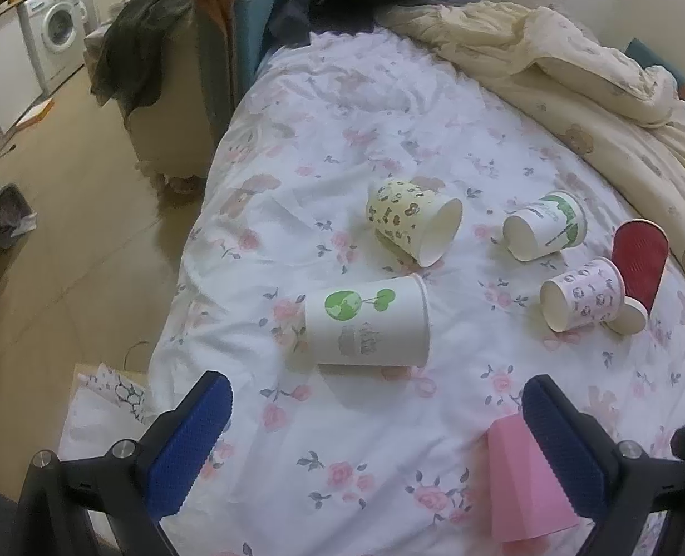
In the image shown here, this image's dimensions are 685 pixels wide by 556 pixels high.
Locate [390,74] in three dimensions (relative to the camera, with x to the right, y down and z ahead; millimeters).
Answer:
(77, -359, 525)

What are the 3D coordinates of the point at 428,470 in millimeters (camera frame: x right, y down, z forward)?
(60, 142, 218)

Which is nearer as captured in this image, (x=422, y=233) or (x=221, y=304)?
(x=221, y=304)

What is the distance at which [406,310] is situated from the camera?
0.220m

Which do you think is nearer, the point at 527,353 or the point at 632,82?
the point at 527,353

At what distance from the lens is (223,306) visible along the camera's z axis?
24.5cm

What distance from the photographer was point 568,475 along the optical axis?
0.210 ft

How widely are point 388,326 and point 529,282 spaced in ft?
0.655

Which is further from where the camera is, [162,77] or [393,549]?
[162,77]

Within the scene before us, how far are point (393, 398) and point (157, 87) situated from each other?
0.792m

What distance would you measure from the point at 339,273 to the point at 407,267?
0.213 ft

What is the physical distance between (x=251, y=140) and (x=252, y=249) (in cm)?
19.3

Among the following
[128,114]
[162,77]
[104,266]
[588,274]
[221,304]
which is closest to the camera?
[221,304]

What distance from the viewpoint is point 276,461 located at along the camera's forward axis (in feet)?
0.674

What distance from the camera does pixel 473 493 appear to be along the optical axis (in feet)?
0.679

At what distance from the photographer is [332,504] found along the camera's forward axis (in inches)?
7.50

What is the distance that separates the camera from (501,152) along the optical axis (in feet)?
1.466

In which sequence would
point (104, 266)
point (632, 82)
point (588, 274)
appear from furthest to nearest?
point (104, 266)
point (632, 82)
point (588, 274)

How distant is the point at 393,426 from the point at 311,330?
3.71 inches

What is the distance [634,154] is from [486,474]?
56.1 cm

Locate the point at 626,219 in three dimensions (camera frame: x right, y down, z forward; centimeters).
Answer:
(43.2, -9.1, 38.6)

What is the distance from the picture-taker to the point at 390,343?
221 mm

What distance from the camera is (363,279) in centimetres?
30.6
